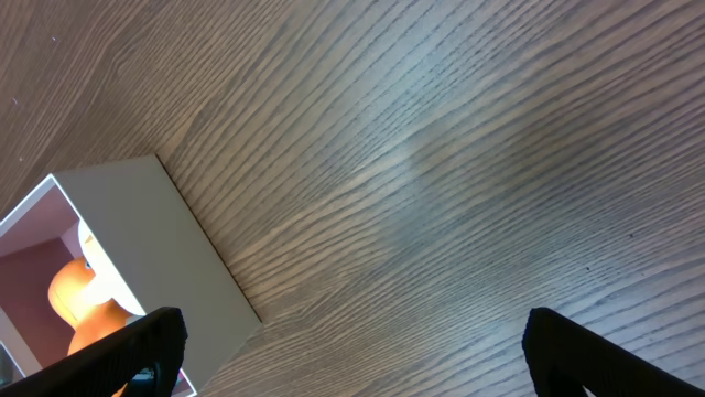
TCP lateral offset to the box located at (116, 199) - Left: 18.2 cm
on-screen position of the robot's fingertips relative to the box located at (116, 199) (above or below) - Below
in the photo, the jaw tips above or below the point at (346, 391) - Above
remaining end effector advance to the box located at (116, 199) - 17.6 cm
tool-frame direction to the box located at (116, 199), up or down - Down
